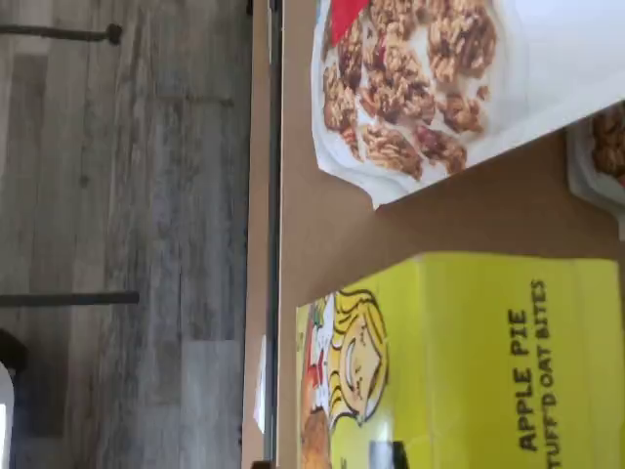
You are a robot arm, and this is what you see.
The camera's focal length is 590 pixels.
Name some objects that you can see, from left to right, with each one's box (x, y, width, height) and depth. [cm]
yellow snack box: [296, 253, 329, 216], 12.2 cm
white granola bag: [311, 0, 314, 207], 20.1 cm

